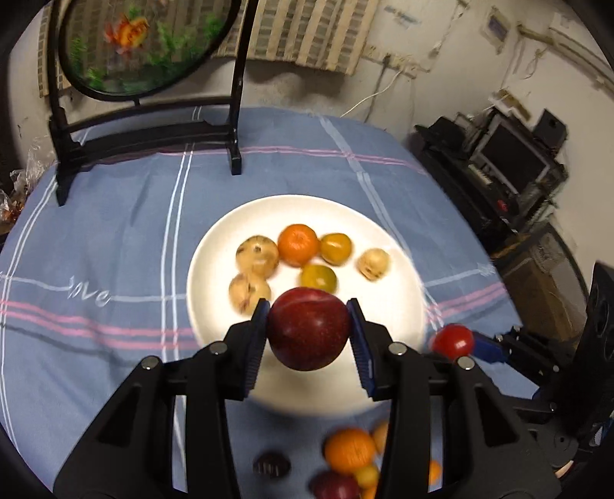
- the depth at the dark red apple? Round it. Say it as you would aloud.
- Ten centimetres.
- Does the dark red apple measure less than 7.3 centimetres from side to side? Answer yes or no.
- Yes.
